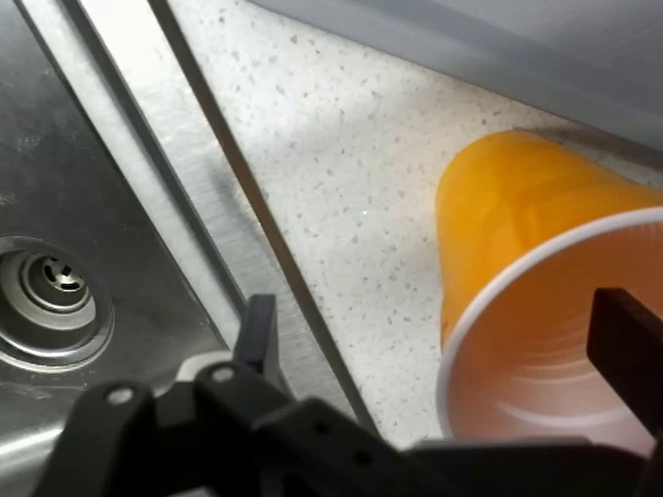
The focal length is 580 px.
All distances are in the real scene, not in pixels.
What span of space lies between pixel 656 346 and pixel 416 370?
164 millimetres

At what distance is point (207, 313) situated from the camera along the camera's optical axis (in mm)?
275

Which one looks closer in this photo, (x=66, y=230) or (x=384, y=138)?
(x=384, y=138)

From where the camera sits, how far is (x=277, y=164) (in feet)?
0.780

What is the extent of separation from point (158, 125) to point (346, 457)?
0.580 ft

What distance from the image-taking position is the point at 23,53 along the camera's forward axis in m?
0.340

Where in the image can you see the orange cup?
[510, 187]

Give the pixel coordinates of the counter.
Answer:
(344,183)

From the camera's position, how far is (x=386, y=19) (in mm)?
197

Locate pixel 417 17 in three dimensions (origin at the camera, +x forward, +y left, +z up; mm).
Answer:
(201, -30, 80)

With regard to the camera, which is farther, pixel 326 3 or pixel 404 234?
pixel 404 234

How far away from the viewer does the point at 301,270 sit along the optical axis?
10.24 inches

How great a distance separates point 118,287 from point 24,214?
7.9 cm

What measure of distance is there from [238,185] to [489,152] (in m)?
0.099

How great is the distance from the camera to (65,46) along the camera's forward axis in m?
0.219

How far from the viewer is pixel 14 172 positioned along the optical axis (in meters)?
0.375

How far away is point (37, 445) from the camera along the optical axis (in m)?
0.464

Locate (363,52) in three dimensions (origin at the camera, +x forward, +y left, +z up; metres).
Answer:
(0.218, -0.012, 0.073)

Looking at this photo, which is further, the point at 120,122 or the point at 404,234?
the point at 404,234
